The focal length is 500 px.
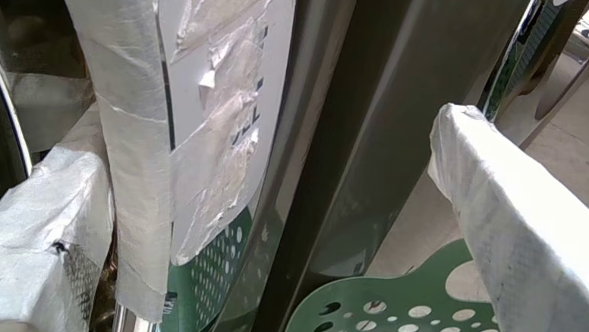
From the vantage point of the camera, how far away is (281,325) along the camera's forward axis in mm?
380

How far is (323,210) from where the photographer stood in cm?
30.7

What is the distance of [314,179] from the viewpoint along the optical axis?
293mm

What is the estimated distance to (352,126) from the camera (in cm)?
25.8

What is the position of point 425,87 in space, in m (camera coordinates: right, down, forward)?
(0.065, -0.040, 0.257)

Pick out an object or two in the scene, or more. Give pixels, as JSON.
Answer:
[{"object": "taped strip", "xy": [128, 144]}]

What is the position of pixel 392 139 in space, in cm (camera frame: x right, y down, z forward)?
(5.2, -1.5, 27.7)

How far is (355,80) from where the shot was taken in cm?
23.9

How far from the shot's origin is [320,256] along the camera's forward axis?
1.127ft

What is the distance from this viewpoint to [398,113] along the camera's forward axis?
26.3 cm

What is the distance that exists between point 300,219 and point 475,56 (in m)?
0.14

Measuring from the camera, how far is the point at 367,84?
23.9 centimetres
